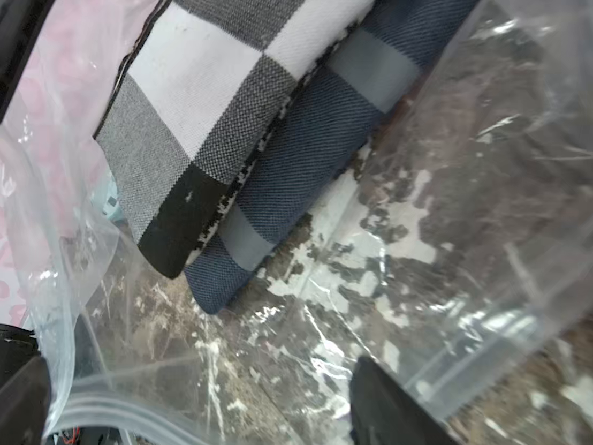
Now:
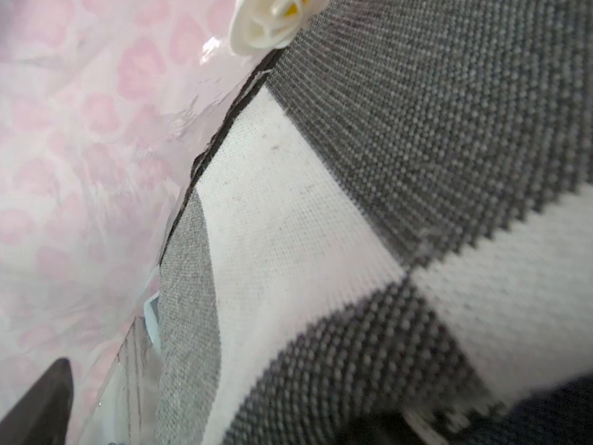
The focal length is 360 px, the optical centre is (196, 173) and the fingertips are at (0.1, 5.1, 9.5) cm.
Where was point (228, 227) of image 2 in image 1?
[159, 78]
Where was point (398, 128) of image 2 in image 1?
[245, 0]
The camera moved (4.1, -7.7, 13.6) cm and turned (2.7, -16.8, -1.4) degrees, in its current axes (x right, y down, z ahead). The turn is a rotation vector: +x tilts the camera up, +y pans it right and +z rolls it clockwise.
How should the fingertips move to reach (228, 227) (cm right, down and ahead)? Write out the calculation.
In image 1: (159, 78)
Lens distortion: small, but non-square pixels can throw off triangulation
Estimated depth ≈ 17.6 cm
Right of the camera = (x - centre x) * depth / focal length = (228 - 196) * 17.6 / 360 = 1.6 cm
Down from the camera = (y - centre y) * depth / focal length = (227 - 173) * 17.6 / 360 = 2.6 cm
From the fingertips = (right, down, depth) - fingertips = (1.6, 2.6, 17.6) - (0.1, 5.1, 9.5) = (1.5, -2.5, 8.1) cm
Would the fingertips close on that exact spot? no
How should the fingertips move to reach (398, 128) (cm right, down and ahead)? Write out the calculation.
In image 1: (245, 0)
Lens distortion: small, but non-square pixels can throw off triangulation
Estimated depth ≈ 11.4 cm
Right of the camera = (x - centre x) * depth / focal length = (398 - 196) * 11.4 / 360 = 6.4 cm
Down from the camera = (y - centre y) * depth / focal length = (128 - 173) * 11.4 / 360 = -1.4 cm
From the fingertips = (right, down, depth) - fingertips = (6.4, -1.4, 11.4) - (0.1, 5.1, 9.5) = (6.3, -6.5, 1.9) cm
Would the fingertips close on that exact spot? no
